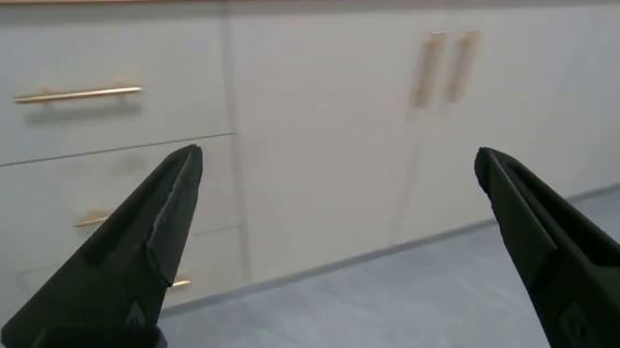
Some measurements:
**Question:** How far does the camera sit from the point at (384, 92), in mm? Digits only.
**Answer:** 663

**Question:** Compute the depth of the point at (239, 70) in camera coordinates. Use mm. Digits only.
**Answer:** 539

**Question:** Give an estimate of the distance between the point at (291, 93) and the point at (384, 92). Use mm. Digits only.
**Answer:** 182

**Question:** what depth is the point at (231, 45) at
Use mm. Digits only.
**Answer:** 513

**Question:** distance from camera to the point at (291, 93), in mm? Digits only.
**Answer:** 595

